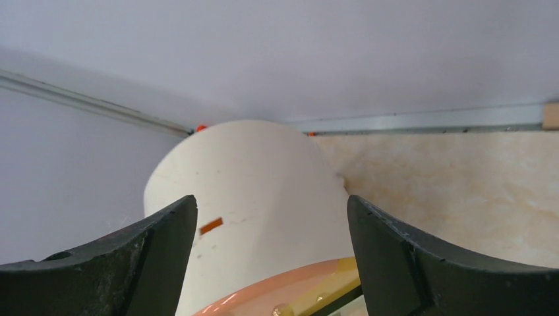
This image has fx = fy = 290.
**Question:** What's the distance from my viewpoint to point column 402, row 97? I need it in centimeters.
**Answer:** 35.2 centimeters

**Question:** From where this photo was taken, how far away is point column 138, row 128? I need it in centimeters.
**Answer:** 76.3 centimeters

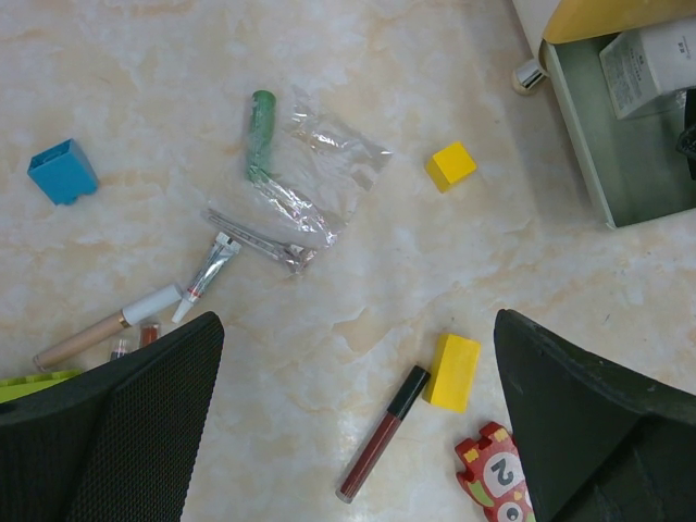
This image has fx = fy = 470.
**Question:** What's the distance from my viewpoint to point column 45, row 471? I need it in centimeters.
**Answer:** 6.4 centimeters

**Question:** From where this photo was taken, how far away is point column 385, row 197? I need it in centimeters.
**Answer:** 36.2 centimeters

